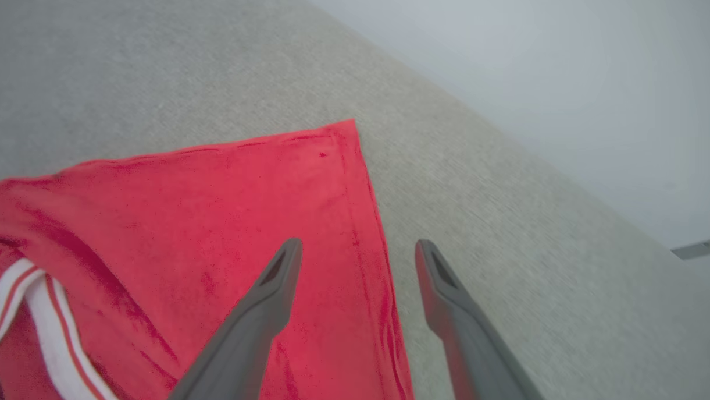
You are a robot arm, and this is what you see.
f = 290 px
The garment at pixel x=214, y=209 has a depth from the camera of 0.201 metres.
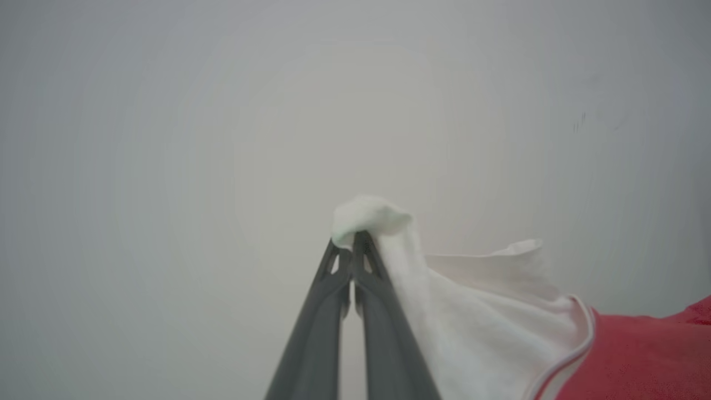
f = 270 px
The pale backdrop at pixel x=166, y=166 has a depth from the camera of 0.338 metres.
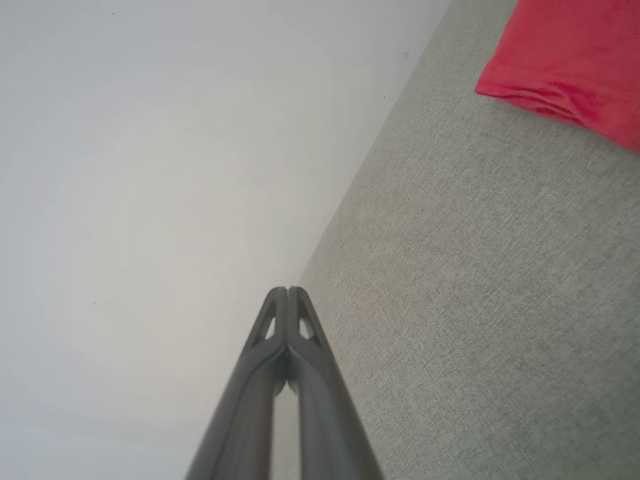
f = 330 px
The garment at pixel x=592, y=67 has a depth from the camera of 0.145 metres.
